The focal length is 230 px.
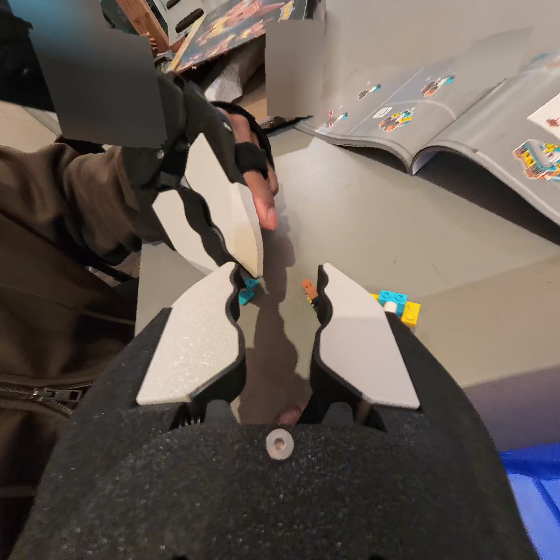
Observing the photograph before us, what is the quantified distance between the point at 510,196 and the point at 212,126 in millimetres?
218

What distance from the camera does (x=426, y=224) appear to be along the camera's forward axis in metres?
0.192

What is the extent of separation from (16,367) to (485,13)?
0.609 m

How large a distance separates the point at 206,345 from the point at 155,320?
0.024 metres

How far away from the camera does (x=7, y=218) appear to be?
264mm

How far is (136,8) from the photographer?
1833 millimetres

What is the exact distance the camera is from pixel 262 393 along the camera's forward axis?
7.16 inches

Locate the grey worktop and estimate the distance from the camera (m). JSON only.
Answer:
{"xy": [394, 227], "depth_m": 0.202}

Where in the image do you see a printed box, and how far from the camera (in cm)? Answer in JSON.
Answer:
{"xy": [230, 27], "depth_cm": 37.5}

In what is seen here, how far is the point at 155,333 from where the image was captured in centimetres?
8.0

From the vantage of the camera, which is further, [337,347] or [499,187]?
[499,187]

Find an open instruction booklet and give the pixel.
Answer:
(454, 121)

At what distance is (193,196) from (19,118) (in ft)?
11.413

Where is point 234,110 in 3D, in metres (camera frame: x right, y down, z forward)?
(-0.040, -0.145, 0.202)

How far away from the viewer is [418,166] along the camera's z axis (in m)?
0.211

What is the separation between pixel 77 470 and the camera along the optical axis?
48 millimetres

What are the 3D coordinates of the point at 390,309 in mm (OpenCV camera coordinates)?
(70, 18, 148)

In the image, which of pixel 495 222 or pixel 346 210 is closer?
pixel 495 222

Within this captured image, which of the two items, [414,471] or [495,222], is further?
[495,222]

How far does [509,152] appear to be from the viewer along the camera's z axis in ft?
0.517
